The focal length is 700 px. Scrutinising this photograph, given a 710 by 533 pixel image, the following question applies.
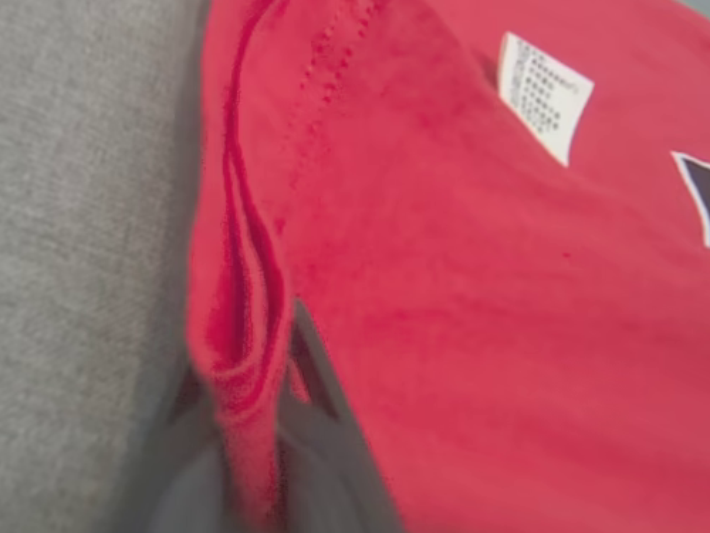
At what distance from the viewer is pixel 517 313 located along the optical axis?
131 mm

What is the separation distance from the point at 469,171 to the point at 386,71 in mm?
25

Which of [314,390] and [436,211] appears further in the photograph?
[436,211]

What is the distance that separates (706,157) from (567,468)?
0.440ft

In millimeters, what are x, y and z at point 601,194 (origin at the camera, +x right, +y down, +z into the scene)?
(54, -16, 161)

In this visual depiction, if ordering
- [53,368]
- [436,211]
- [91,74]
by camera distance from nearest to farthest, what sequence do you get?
[53,368]
[91,74]
[436,211]

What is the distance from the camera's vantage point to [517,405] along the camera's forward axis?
0.123m

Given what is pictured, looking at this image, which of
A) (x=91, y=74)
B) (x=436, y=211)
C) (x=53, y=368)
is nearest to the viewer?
(x=53, y=368)

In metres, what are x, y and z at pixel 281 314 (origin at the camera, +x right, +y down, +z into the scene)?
(-0.010, 0.006, 0.093)

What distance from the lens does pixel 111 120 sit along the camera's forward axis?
107 millimetres

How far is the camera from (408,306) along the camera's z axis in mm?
118

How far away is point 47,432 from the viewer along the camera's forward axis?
3.24 inches

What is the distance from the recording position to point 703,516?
5.51 inches

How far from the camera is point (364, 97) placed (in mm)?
131

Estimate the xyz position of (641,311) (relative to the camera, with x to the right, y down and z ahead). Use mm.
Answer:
(58, 9, 150)

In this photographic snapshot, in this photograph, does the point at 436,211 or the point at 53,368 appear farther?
the point at 436,211

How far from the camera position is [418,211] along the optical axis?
0.127m

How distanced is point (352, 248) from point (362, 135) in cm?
2.4

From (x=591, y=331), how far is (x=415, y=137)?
0.051 meters

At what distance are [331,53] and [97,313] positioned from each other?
0.222ft

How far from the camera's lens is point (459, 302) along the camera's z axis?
12.4 centimetres

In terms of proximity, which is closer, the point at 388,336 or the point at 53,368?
the point at 53,368
